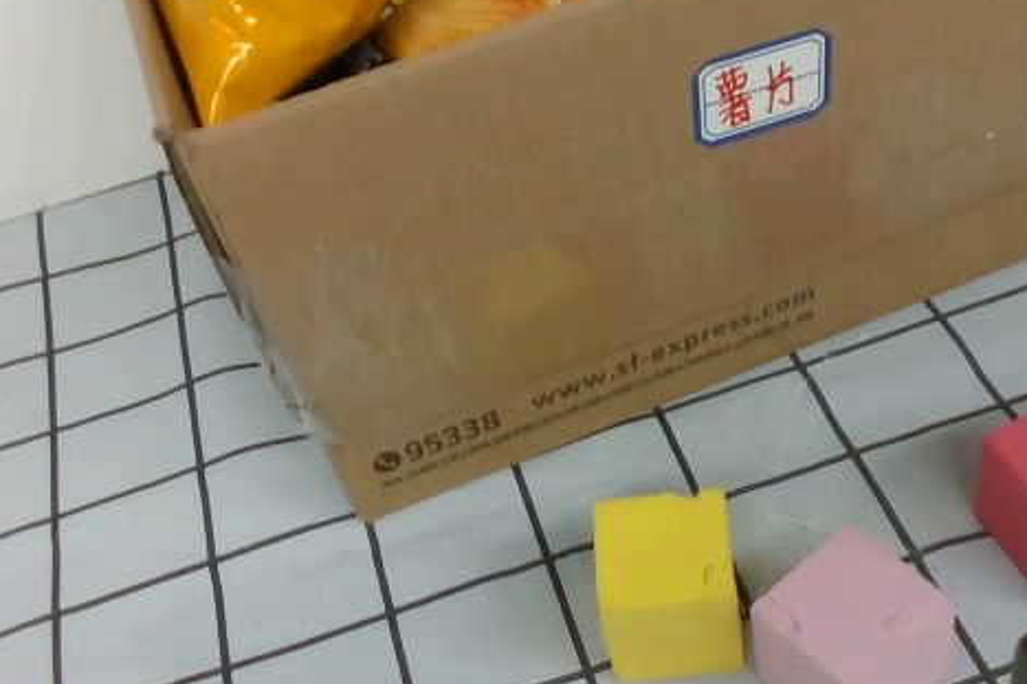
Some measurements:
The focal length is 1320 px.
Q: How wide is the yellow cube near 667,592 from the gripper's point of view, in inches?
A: 1.4 in.
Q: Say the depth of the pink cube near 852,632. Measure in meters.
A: 0.325 m.
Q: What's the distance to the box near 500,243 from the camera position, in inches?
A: 13.8 in.
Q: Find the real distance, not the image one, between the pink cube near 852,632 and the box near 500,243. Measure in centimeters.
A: 13.4 cm.
